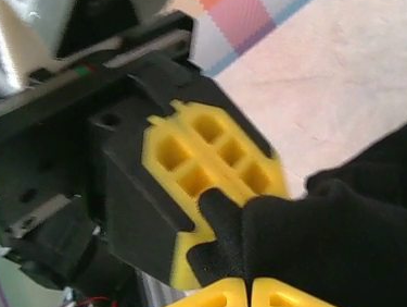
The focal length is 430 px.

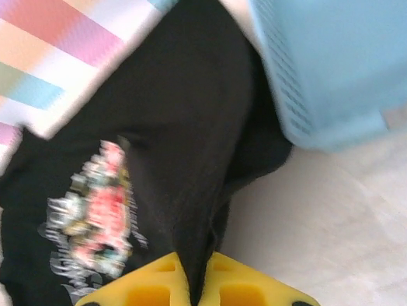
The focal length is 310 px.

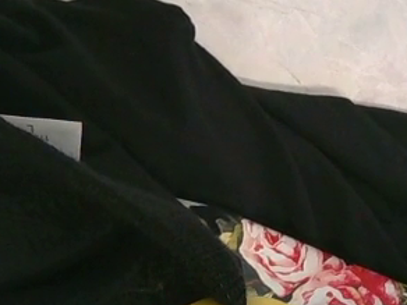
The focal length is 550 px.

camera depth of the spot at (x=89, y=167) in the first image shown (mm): 157
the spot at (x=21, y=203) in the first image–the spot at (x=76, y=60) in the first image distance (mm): 52
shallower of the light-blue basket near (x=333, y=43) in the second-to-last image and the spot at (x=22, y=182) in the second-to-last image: light-blue basket near (x=333, y=43) in the second-to-last image
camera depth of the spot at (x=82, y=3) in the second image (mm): 466
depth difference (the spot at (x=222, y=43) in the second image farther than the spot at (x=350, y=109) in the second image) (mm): 65
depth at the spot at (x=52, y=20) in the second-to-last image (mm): 478
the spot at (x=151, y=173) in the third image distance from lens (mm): 298
